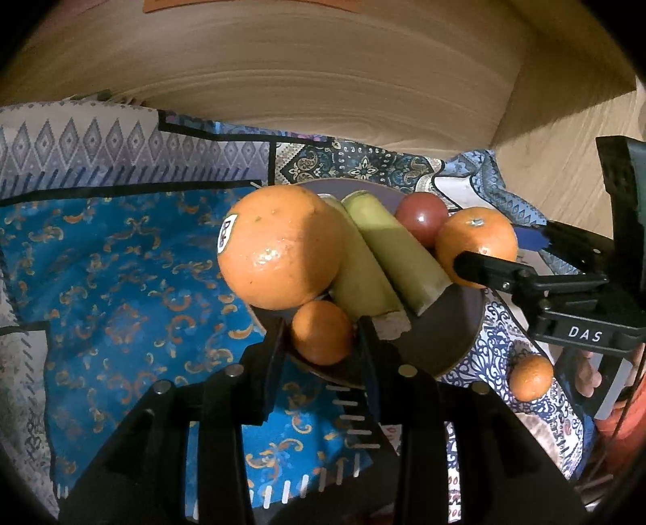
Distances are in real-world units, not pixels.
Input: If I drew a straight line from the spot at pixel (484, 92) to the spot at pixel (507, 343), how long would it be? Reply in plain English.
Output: Close to 35.8 cm.
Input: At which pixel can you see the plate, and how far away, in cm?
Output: (456, 335), 14.9 cm
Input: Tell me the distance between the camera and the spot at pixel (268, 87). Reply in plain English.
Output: Roughly 20.0 cm.
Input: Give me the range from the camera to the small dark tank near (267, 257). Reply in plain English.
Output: I can't tell, because I don't see any small dark tank.
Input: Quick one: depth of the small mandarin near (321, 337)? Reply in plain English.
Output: Its depth is about 10.7 cm.
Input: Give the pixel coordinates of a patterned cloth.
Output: (121, 282)
